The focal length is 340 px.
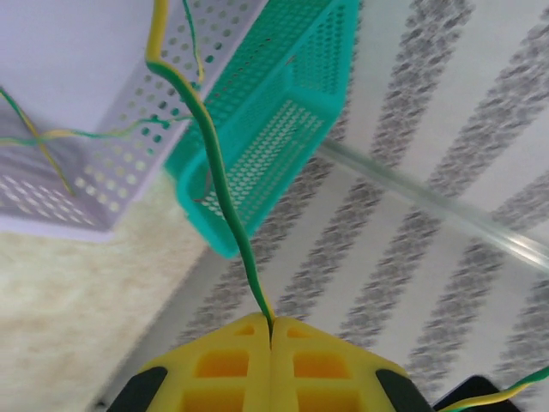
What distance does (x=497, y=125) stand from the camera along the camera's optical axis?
0.493 meters

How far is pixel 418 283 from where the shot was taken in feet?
2.245

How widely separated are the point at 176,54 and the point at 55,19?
10.4 cm

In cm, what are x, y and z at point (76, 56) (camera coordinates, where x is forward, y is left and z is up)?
(27.4, 15.7, 12.5)

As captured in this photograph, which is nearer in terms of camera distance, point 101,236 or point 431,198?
point 101,236

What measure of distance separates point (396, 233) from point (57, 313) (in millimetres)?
627

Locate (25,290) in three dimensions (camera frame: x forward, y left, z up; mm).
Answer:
(354, 259, -87)

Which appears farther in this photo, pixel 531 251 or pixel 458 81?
pixel 531 251

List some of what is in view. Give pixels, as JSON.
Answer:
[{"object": "yellow-green cable", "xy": [219, 180]}]

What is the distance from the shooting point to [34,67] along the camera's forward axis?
0.827 ft

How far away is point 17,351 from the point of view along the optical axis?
1.278 feet

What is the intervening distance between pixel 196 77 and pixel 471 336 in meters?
0.666

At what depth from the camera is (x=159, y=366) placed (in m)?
0.064

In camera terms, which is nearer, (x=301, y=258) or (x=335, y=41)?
(x=335, y=41)

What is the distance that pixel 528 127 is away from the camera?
466 millimetres

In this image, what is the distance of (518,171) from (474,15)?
10.98 inches

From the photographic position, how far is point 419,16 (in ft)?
1.398

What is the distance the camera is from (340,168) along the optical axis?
2.628 feet
